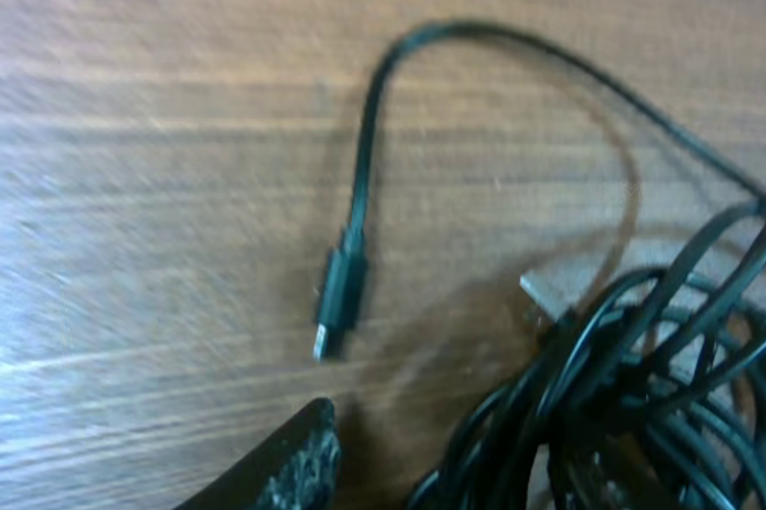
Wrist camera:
<question>I need the length of the black plug. Use cm. Answer in a sentence.</question>
<answer>The real-world length of the black plug comes to approximately 2.8 centimetres.</answer>
<question>Camera-to-black plug range? Use cm. Answer in a sentence.</question>
<answer>The picture puts the black plug at a depth of 10.7 centimetres.</answer>
